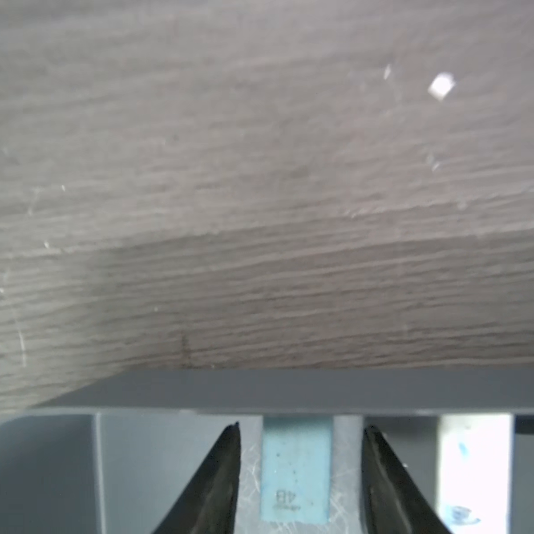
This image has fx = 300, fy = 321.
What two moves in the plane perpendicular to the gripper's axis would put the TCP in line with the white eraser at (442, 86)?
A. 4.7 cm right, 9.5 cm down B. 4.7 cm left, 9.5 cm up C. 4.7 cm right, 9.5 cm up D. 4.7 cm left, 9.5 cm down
C

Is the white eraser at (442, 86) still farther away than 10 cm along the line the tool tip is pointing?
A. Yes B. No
B

